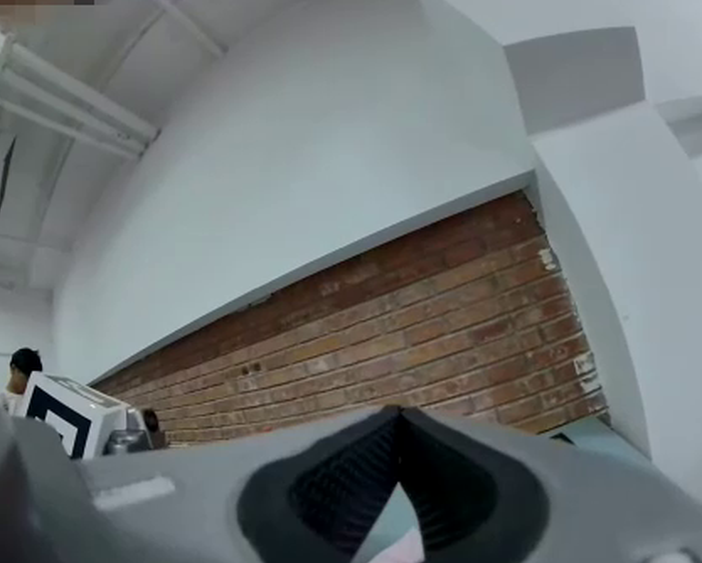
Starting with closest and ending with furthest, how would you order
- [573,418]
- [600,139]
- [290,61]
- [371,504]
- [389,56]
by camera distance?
[371,504] → [600,139] → [573,418] → [389,56] → [290,61]

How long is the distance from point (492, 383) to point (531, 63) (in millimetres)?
791

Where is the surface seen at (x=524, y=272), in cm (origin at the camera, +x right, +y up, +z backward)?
(46.8, 2.6, -59.3)

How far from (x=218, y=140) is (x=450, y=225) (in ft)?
3.559

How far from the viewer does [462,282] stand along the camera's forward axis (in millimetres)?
665

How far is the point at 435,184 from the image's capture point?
59.8cm

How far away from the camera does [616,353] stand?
0.361m

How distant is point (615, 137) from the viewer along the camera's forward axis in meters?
0.355

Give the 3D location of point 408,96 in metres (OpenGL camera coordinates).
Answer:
(0.156, 0.568, -0.669)

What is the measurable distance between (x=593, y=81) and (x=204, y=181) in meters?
1.384

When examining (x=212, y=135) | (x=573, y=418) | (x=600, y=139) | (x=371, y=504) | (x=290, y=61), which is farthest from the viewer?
(x=212, y=135)

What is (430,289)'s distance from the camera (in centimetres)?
70.3

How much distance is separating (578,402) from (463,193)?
64.5 centimetres

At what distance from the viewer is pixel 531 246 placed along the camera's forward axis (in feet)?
1.941

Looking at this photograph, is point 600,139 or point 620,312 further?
point 600,139

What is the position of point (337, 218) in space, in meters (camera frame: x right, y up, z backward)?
(-0.040, 0.175, -0.705)

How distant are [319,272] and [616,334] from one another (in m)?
0.844

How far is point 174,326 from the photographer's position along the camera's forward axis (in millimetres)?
994

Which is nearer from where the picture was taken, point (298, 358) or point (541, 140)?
point (541, 140)

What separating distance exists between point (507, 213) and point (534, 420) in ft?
1.946

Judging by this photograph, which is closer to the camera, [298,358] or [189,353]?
[298,358]

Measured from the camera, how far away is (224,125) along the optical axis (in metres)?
1.054

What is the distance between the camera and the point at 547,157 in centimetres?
43.3
